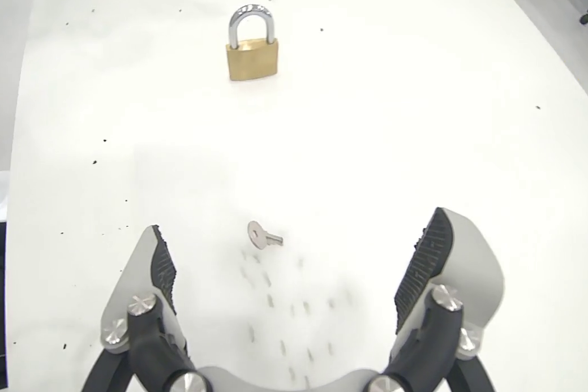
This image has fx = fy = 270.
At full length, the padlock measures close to 5.8 centimetres.
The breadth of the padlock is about 4.1 centimetres.
